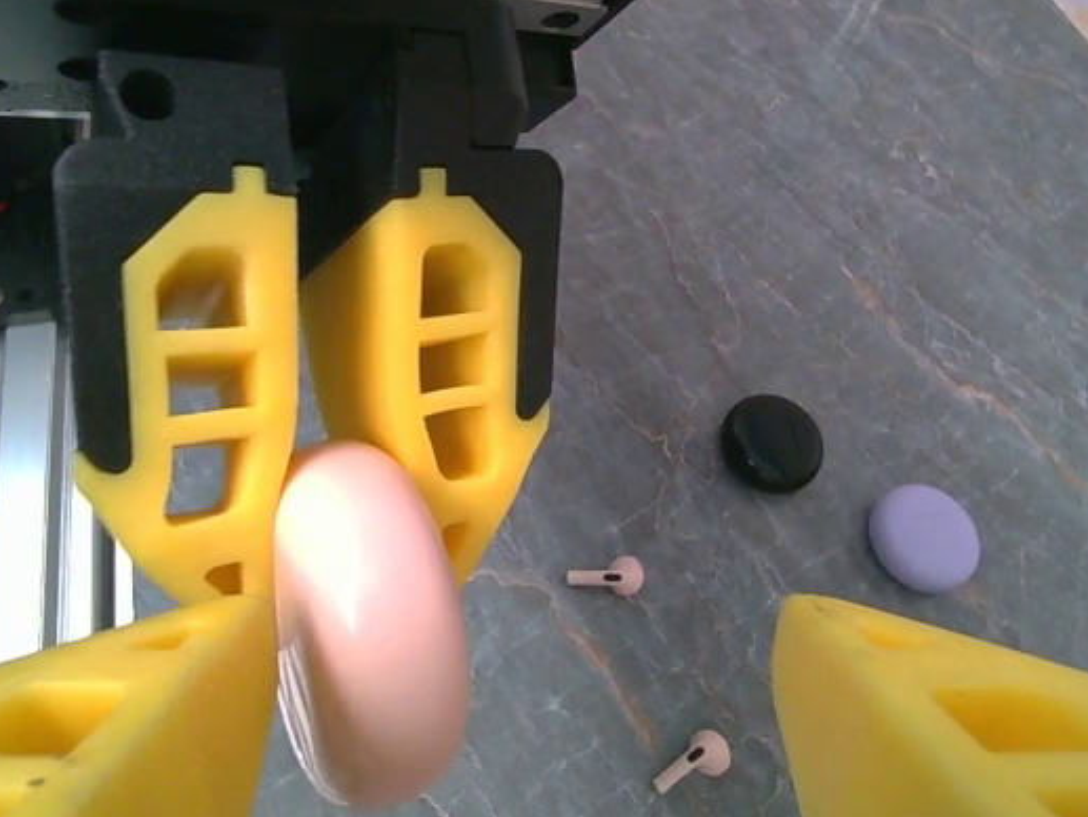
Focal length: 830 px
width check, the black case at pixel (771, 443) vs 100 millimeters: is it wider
nope

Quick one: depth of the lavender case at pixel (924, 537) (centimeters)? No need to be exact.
approx. 37 centimeters

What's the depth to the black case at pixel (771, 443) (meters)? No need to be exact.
approx. 0.39 meters

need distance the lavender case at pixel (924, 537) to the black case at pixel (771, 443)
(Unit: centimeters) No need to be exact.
approx. 8 centimeters

